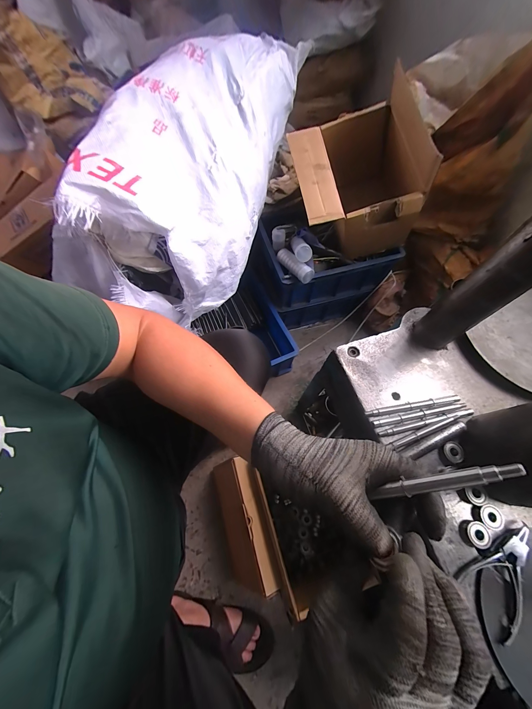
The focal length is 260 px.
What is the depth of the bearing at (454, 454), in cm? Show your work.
Edges: (453, 441), (453, 464)
Actual span ~ 3.5 cm
Span in the image = 464 - 441 = 23 px
Distance from the camera = focal length * actual span / span in the image = 260 * 3.5 / 23 = 39.6 cm
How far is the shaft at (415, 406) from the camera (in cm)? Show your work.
Edges: (365, 414), (460, 398)
Actual span ~ 15.8 cm
Span in the image = sqrt((460 - 365)**2 + (414 - 398)**2) = 96 px
Distance from the camera = focal length * actual span / span in the image = 260 * 15.8 / 96 = 42.8 cm
